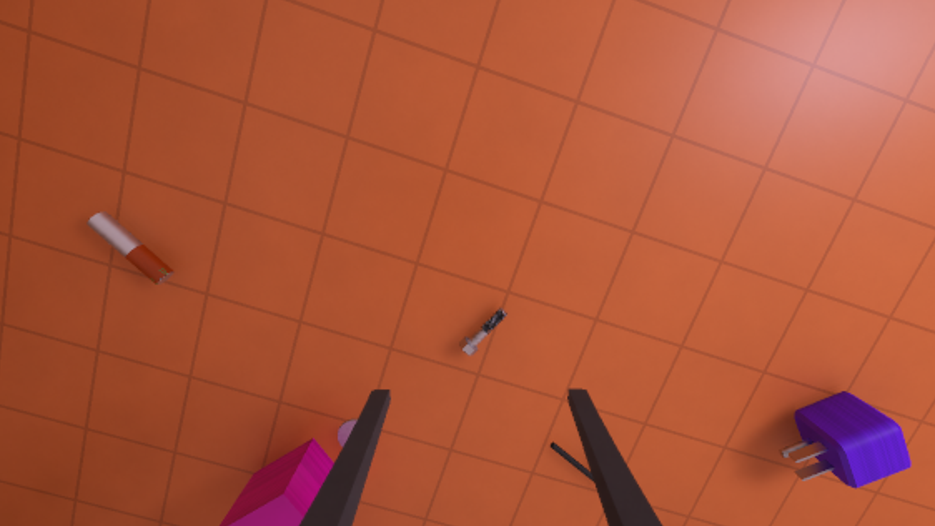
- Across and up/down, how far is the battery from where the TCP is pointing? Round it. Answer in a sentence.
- In the wrist camera view, aligning the jaws with the battery takes a move of 0.18 m to the left and 0.04 m up.
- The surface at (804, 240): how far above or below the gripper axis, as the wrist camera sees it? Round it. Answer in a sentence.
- Aligning the fingers with the surface at (804, 240), as seen in the wrist camera, takes a vertical move of 0.04 m up.
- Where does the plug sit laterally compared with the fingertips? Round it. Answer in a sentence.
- Taken left-right from the claw, the plug is located 0.19 m to the right.
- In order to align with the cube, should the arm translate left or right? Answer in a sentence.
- In this image, the cube sits on the gripper's left.
